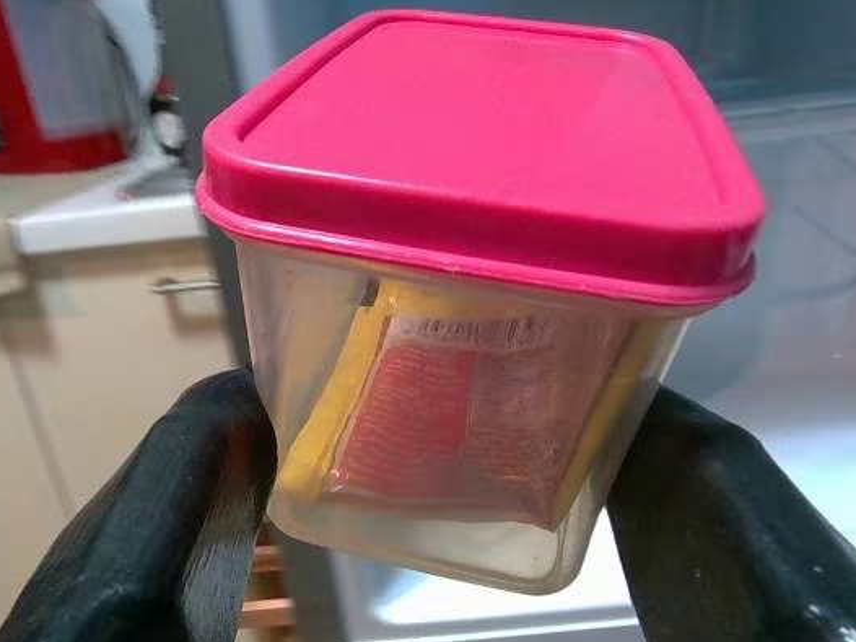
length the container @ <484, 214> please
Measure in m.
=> Probably 0.104 m.
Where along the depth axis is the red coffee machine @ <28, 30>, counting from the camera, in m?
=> Depth: 0.924 m.
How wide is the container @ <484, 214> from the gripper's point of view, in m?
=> Looks like 0.050 m.
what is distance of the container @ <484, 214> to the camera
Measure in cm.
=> It's 6.3 cm away.
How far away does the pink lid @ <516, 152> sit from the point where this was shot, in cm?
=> Roughly 7.6 cm from the viewpoint.
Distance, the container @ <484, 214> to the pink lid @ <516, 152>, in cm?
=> I'd say 1.6 cm.
